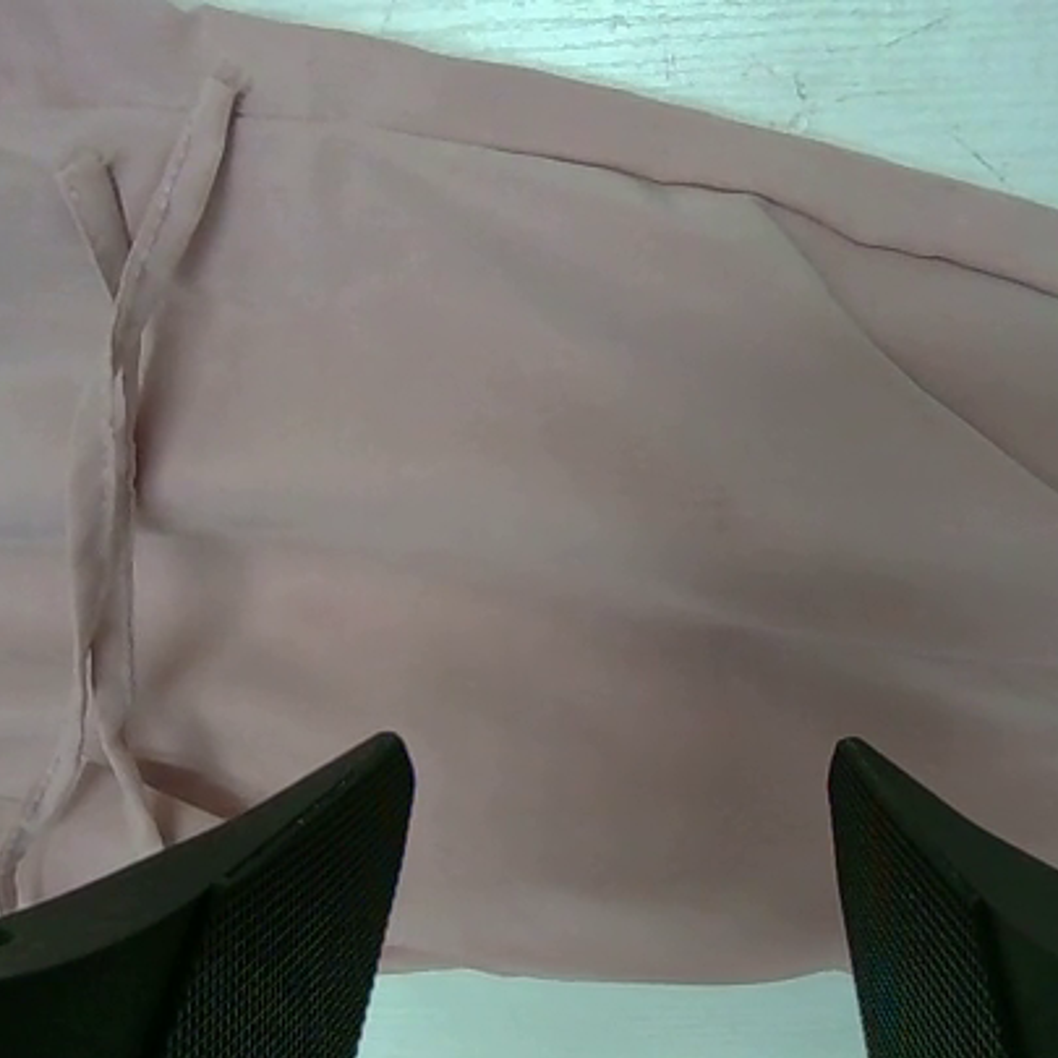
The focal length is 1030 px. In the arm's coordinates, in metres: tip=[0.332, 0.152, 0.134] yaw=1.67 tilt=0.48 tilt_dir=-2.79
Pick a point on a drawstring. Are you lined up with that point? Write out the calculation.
Drawstring: pixel (139, 272)
Where the gripper would land: (689, 534)
Error right in the picture: about -0.117 m
Error up in the picture: about 0.058 m
Picture right, in the arm's axes = (cos(yaw), sin(yaw)) = (cos(1.67), sin(1.67)) = (-0.099, 0.995)
Picture up, in the arm's axes = (-sin(yaw), cos(yaw)) = (-0.995, -0.099)
Move = error right * picture right + error up * picture up = -0.117 * (-0.099, 0.995) + 0.058 * (-0.995, -0.099) = (-0.046, -0.122) m
New position = tip + move = (0.332, 0.152) + (-0.046, -0.122) = (0.286, 0.030) m
Distance to move = sqrt((-0.046)^2 + (-0.122)^2) = 0.130 m
Lined up (within 0.02 m)? 0.130 >= 0.02, so no
